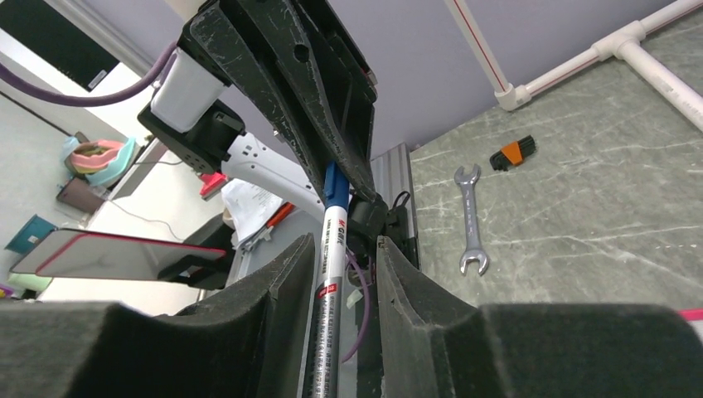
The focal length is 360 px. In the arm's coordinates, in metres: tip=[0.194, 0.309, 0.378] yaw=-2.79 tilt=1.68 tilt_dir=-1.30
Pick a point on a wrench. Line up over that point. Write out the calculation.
Wrench: pixel (474, 254)
Spot straight below the gripper: below the picture
Gap right in the picture ≈ -0.041 m
Gap up in the picture ≈ 0.244 m
Picture right, in the arm's axes = (cos(yaw), sin(yaw)) = (cos(-2.79), sin(-2.79)) = (-0.939, -0.344)
Picture up, in the arm's axes = (-sin(yaw), cos(yaw)) = (0.344, -0.939)
Move = gap right · picture right + gap up · picture up = -0.041 · (-0.939, -0.344) + 0.244 · (0.344, -0.939) = (0.122, -0.215) m
Target = tip + move = (0.194, 0.309) + (0.122, -0.215) = (0.316, 0.094) m
Length of the move = √(0.122² + (-0.215)²) = 0.247 m
Lined up before the move (within 0.02 m)? 0.247 ≥ 0.02, so no
